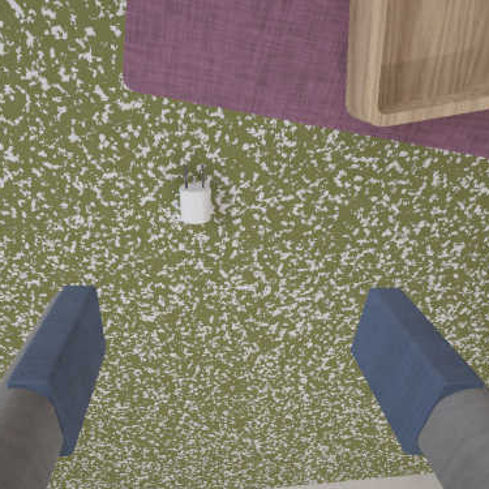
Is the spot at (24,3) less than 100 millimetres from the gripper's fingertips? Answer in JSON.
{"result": false}
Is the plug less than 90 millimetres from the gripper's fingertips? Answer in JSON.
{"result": false}
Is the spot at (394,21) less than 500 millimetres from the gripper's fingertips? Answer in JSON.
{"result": true}
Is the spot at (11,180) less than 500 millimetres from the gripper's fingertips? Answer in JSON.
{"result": true}
